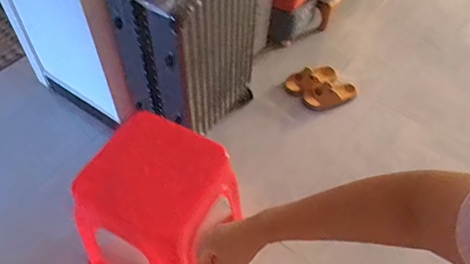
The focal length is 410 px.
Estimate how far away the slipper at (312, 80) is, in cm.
171.8
